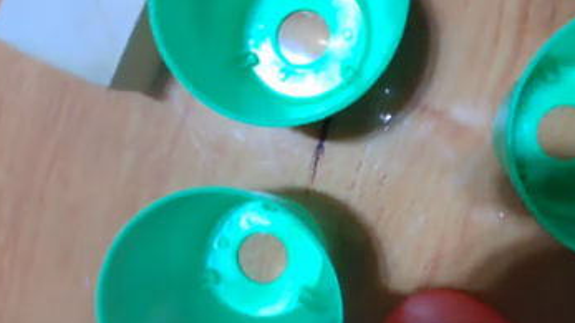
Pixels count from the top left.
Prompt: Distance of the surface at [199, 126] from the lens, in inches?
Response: Somewhere near 12.5 inches.

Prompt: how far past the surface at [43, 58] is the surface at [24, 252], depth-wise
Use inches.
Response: That's about 2.3 inches.

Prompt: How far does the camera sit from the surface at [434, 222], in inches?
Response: Approximately 12.2 inches.

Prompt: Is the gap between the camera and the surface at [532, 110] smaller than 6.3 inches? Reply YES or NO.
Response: NO.

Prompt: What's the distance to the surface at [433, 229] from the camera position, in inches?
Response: About 12.2 inches.

